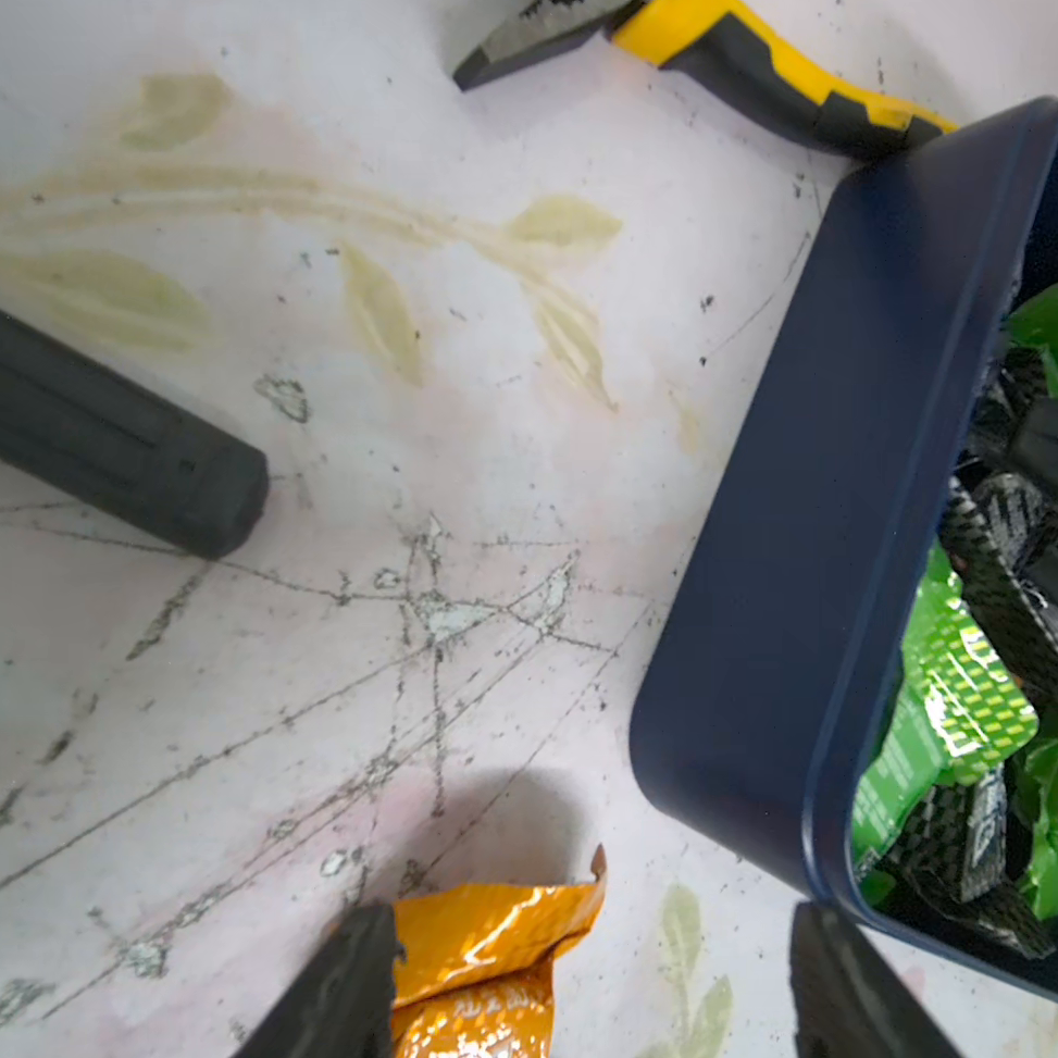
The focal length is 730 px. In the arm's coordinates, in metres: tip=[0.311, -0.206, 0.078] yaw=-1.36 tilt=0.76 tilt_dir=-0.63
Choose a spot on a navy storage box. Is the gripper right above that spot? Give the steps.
Navy storage box: pixel (1018, 207)
Going straight down, the gripper lands at: (415, 804)
Error right in the image ≈ 0.110 m
Error up in the image ≈ 0.116 m
Image right, in the arm's axes = (cos(yaw), sin(yaw)) = (cos(-1.36), sin(-1.36)) = (0.209, -0.978)
Image up, in the arm's axes = (-sin(yaw), cos(yaw)) = (0.978, 0.209)
Move = error right × image right + error up × image up = 0.110 × (0.209, -0.978) + 0.116 × (0.978, 0.209) = (0.136, -0.083) m
New position = tip + move = (0.311, -0.206) + (0.136, -0.083) = (0.447, -0.289) m
Length of the move = √(0.136² + (-0.083)²) = 0.159 m
Lined up (within 0.02 m)? 0.159 ≥ 0.02, so no
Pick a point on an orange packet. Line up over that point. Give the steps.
Orange packet: pixel (482, 936)
Going straight down, the gripper lands at: (415, 804)
Error right in the image ≈ 0.005 m
Error up in the image ≈ -0.019 m
Image right, in the arm's axes = (cos(yaw), sin(yaw)) = (cos(-1.36), sin(-1.36)) = (0.209, -0.978)
Image up, in the arm's axes = (-sin(yaw), cos(yaw)) = (0.978, 0.209)
Move = error right × image right + error up × image up = 0.005 × (0.209, -0.978) + (-0.019) × (0.978, 0.209) = (-0.018, -0.009) m
New position = tip + move = (0.311, -0.206) + (-0.018, -0.009) = (0.293, -0.215) m
Length of the move = √((-0.018)² + (-0.009)²) = 0.02012 m
Lined up already (within 0.02 m)? 0.02012 ≥ 0.02, so no
